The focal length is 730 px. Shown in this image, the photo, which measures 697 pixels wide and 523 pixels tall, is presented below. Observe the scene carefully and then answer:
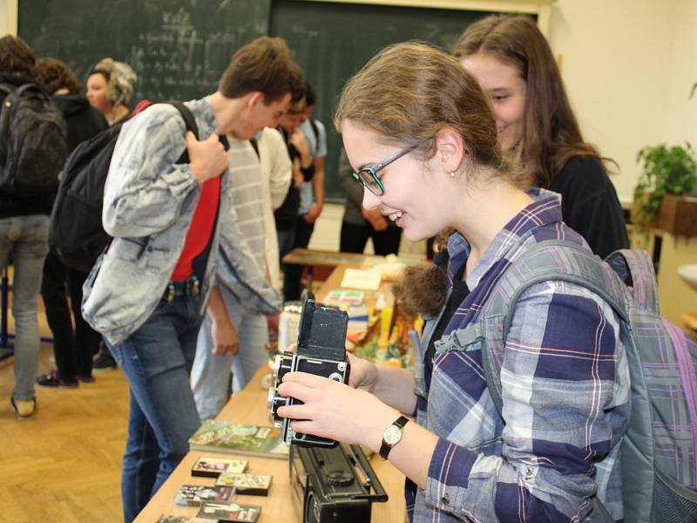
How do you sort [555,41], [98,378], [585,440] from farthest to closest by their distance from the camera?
[555,41], [98,378], [585,440]

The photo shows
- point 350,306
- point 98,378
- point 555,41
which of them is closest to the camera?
point 350,306

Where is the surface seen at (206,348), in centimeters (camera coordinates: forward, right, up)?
(263, -51, -31)

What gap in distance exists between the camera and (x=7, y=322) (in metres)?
4.41

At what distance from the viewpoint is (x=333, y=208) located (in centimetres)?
630

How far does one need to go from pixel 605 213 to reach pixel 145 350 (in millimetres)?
1218

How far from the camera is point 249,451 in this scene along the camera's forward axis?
162cm

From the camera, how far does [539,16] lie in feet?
19.0

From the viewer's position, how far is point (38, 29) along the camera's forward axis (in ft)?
19.8

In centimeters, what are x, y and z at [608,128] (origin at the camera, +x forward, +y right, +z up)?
(603, 216, 110)

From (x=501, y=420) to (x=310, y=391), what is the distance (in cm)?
26

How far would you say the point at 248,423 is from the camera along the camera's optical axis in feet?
6.08

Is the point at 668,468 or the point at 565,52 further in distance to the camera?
the point at 565,52

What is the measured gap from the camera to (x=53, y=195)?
3.43 metres

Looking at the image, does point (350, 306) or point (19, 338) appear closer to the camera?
point (350, 306)

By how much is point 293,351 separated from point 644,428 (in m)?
0.48

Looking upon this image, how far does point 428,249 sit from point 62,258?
3297 mm

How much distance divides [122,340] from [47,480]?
4.44 ft

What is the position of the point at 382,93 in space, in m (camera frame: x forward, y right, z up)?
(1.00, 0.05, 0.23)

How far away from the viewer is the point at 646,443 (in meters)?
0.92

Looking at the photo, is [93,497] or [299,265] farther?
[299,265]

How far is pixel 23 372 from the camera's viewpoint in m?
3.37

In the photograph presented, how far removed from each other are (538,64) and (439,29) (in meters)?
4.56
